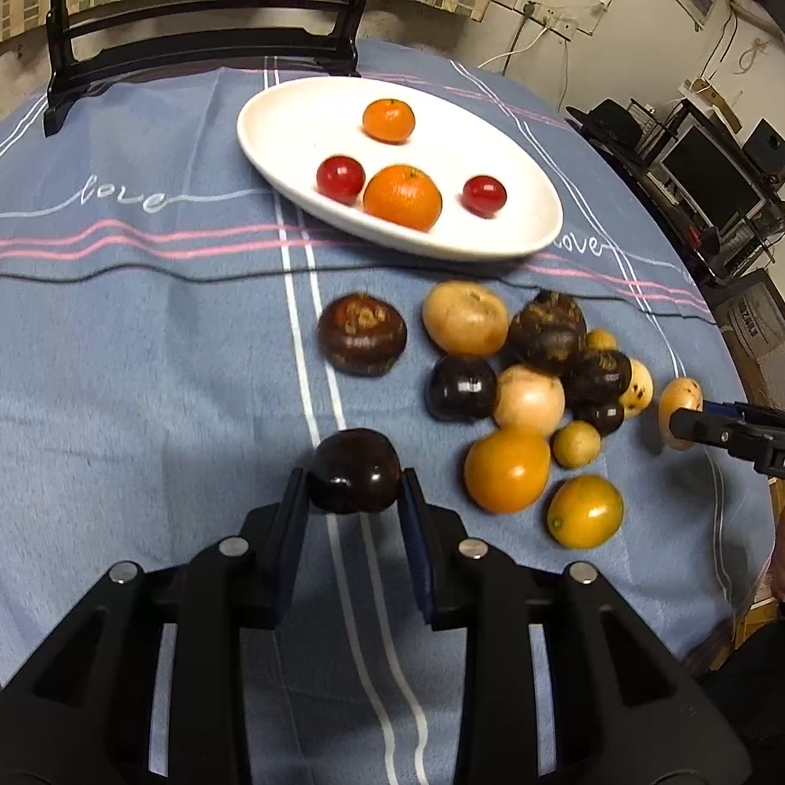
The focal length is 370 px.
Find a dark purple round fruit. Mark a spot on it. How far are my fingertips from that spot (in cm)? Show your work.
Where the fingertips would meet: pixel (350, 479), depth ≈ 13.1 cm
Dark purple round fruit: pixel (352, 470), depth ≈ 11.1 cm
Forward = object depth - fingertip depth = 11.1 - 13.1 = -2.0 cm
Right of the fingertips ≈ 0.1 cm
Down from the fingertips ≈ -0.8 cm
Straight-line distance = √(forward² + right² + down²) = √((-2.0)² + 0.1² + (-0.8)²) = 2.2 cm
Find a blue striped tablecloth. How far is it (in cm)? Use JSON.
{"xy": [109, 362], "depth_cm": 14.5}
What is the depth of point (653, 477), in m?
0.184
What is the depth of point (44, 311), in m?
0.144
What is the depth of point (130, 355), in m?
0.149
